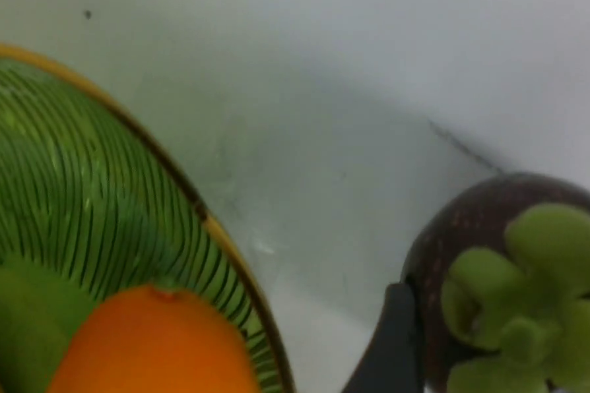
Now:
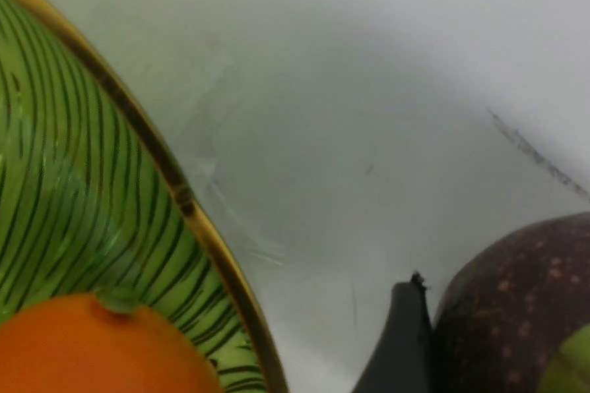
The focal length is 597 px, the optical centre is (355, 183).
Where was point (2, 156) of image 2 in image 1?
[89, 199]
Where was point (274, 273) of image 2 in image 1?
[286, 262]
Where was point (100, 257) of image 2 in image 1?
[162, 264]
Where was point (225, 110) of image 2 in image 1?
[237, 147]
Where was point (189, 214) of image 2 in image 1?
[207, 220]
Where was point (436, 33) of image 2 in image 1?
[380, 69]
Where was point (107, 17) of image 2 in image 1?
[150, 92]
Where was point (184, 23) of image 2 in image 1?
[202, 88]
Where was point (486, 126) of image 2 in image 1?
[426, 132]
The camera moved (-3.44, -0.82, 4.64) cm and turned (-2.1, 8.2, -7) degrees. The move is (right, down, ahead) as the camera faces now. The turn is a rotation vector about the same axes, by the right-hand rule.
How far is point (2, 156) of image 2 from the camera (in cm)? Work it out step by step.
Match in image 1: (89, 199)
Lens distortion: small
Without the rotation = (89, 199) rotated by (2.1, -8.2, 7) degrees = (-20, 137)
Shift in x = -20 - 2 = -22 px
Pixels from centre = -20 - 355 = -375 px
Depth = (focal length * move right - pixels from centre * move ahead) / shift = (597 * (-3.44) - (-375) * 4.64) / (-22) = (-2053.68 - (-1740)) / (-22) = -313.68 / (-22) = 14.3 cm
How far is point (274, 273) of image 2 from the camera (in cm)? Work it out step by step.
Match in image 1: (286, 262)
Lens distortion: small
Without the rotation = (286, 262) rotated by (2.1, -8.2, 7) degrees = (190, 227)
Shift in x = 190 - 274 = -84 px
Pixels from centre = 190 - 355 = -165 px
Depth = (focal length * move right - pixels from centre * move ahead) / shift = (597 * (-3.44) - (-165) * 4.64) / (-84) = (-2053.68 - (-765.6)) / (-84) = -1288.08 / (-84) = 15.3 cm
